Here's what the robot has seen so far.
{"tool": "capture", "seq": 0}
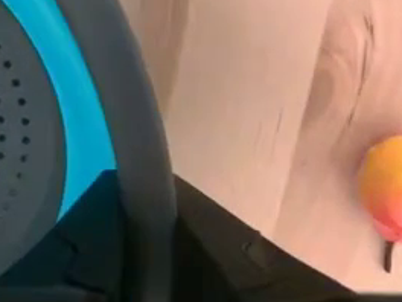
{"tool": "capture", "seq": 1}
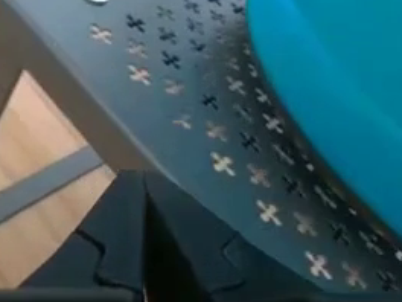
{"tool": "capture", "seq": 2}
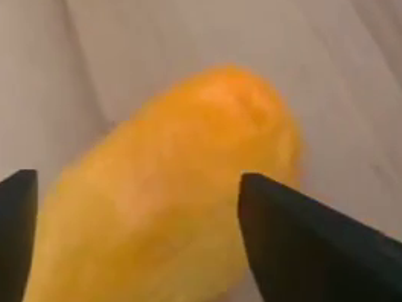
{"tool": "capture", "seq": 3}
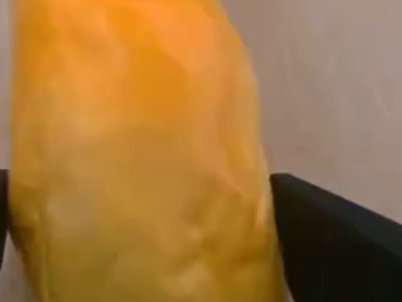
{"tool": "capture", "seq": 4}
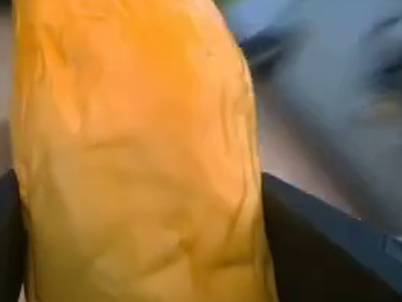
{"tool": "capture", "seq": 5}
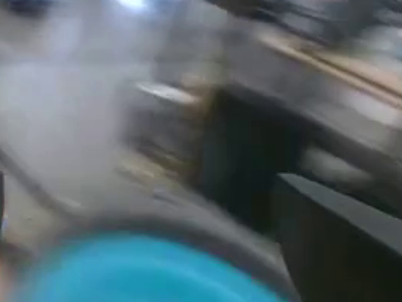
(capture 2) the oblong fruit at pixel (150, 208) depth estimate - 0.133 m.
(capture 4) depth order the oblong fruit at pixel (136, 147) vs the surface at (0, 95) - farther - The surface at (0, 95).
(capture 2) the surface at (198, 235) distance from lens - 0.137 m.
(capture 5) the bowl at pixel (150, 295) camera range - 0.310 m.
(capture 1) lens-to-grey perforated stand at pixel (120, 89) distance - 0.125 m.
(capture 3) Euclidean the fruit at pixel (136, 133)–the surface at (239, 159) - 0.021 m.
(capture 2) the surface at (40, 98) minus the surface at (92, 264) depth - 0.063 m.
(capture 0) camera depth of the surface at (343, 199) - 0.176 m.
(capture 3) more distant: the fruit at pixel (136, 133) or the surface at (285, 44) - The surface at (285, 44).
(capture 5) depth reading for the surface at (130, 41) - 3.739 m.
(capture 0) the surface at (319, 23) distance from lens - 0.156 m.
